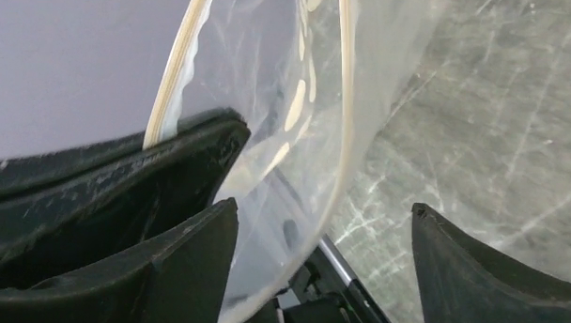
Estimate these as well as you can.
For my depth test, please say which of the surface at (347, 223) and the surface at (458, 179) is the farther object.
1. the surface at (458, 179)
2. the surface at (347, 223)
2. the surface at (347, 223)
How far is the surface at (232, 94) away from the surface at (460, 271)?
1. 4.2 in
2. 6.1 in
1. 4.2 in
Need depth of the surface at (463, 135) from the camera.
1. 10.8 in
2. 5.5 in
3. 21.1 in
1. 10.8 in
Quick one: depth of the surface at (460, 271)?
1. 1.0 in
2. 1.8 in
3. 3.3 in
3. 3.3 in
